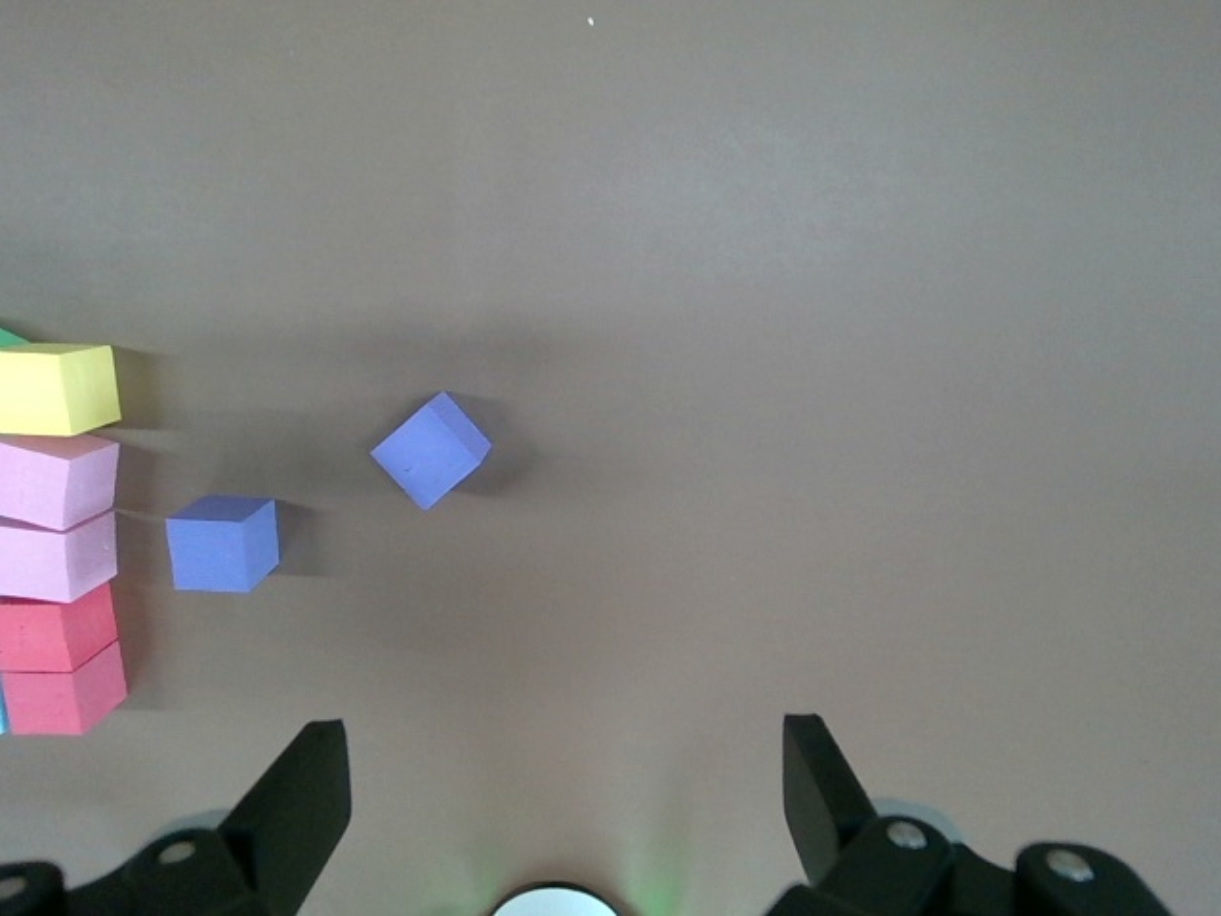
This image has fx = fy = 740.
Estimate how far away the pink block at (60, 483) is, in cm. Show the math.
Physical size ~ 7.2 cm
Edge pixels: (60, 437), (60, 529)
Apparent size = 529 - 437 = 92 px
Distance = focal length * physical size / apparent size = 740 * 7.2 / 92 = 57.9 cm
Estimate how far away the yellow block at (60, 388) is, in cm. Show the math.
Physical size ~ 6.6 cm
Edge pixels: (60, 346), (60, 434)
Apparent size = 434 - 346 = 88 px
Distance = focal length * physical size / apparent size = 740 * 6.6 / 88 = 55.5 cm
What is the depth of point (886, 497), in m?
0.63
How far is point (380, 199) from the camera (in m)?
0.56
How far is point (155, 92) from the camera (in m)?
0.55
